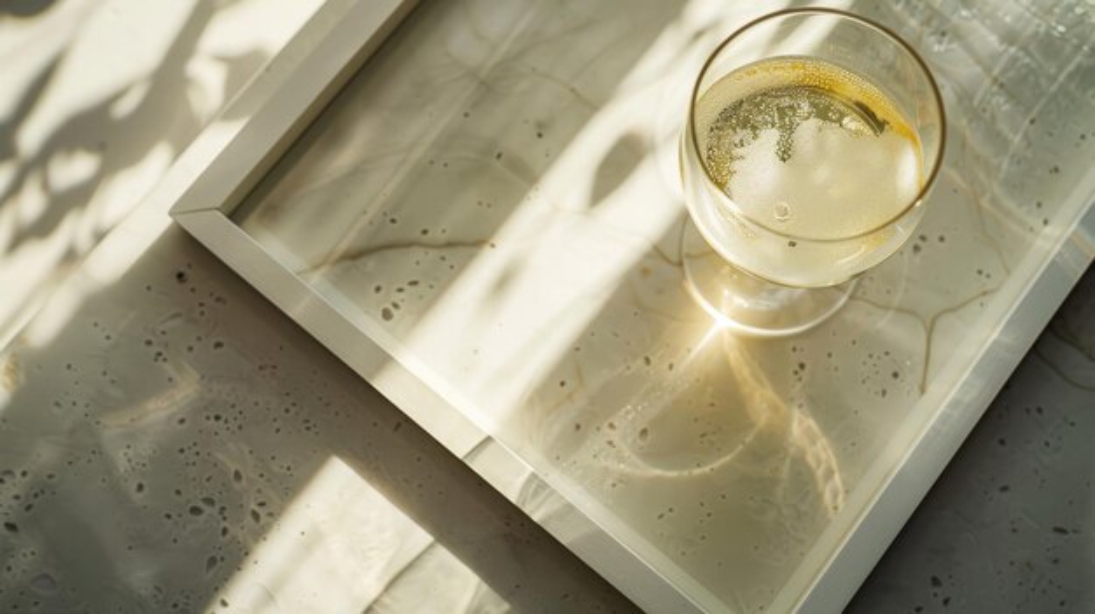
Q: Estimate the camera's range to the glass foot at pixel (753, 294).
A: The glass foot at pixel (753, 294) has a depth from the camera of 23.4 inches.
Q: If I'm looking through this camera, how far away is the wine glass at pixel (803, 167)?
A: The z-distance from the camera to the wine glass at pixel (803, 167) is 21.7 inches.
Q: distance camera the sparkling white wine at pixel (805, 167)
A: The sparkling white wine at pixel (805, 167) lies at roughly 21.7 inches from the camera.
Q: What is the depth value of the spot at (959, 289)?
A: Seen from the camera, the spot at (959, 289) lies at a depth of 23.2 inches.
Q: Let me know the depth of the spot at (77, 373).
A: From the viewpoint of this photo, the spot at (77, 373) is 24.1 inches away.
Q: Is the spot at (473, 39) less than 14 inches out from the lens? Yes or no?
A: no
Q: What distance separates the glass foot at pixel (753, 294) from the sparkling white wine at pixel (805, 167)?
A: Measured point to point, the glass foot at pixel (753, 294) and the sparkling white wine at pixel (805, 167) are 2.4 inches apart.
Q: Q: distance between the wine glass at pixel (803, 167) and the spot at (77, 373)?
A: As the crow flies, the wine glass at pixel (803, 167) to the spot at (77, 373) is 11.0 inches.
